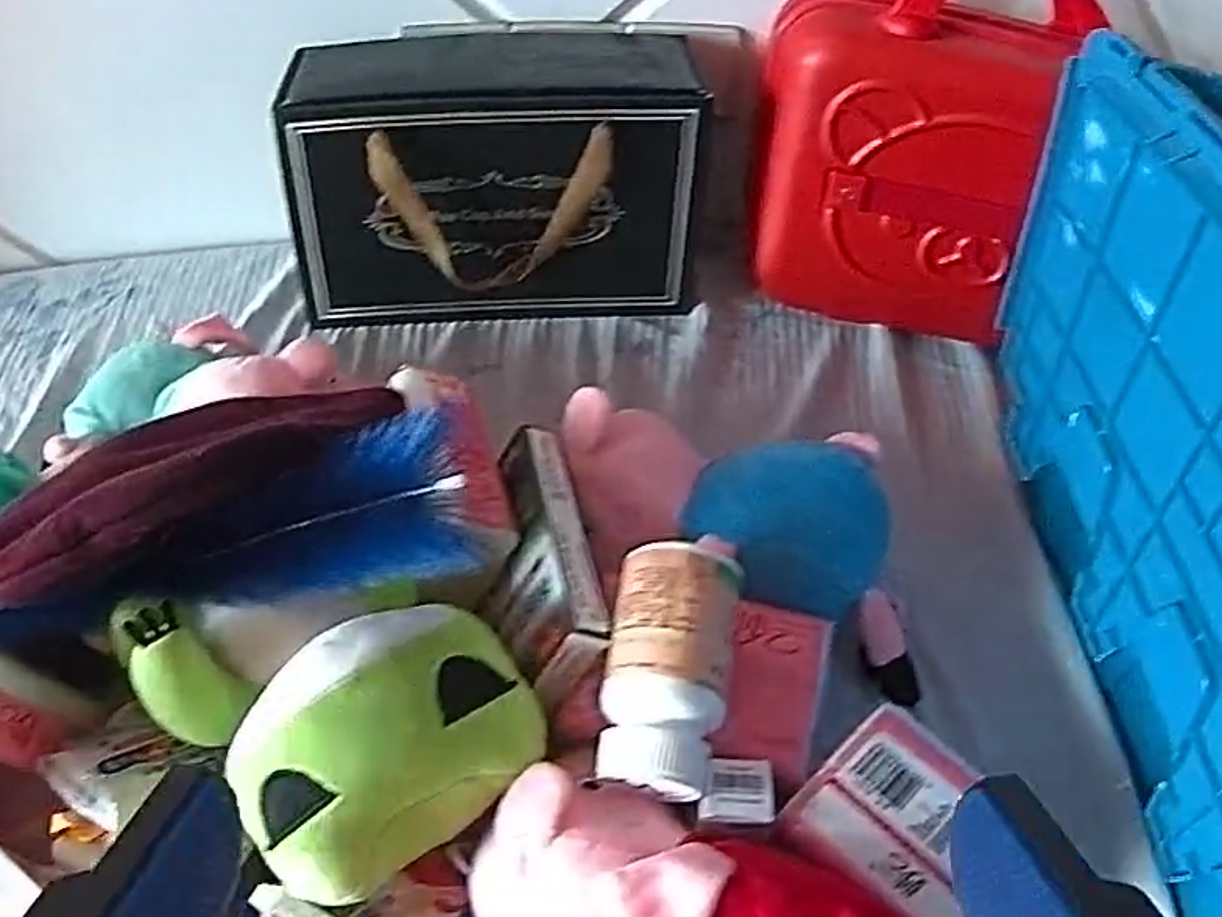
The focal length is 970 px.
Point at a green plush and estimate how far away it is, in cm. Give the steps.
Location: (379, 754)
Edges: (304, 648), (450, 841)
Span in pixels = √((450 - 304)² + (841 - 648)²) = 242 px
Physical span ≈ 10.0 cm
Distance = focal length × physical span / span in pixels = 970 × 10.0 / 242 = 40.1 cm
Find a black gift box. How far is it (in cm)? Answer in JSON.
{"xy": [496, 192], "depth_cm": 61.7}
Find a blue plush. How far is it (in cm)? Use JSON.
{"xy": [792, 535], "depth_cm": 46.9}
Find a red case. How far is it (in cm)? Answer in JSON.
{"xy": [901, 145], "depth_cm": 57.6}
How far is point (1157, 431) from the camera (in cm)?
37.1
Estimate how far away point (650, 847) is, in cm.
35.7
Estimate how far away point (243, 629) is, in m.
0.406
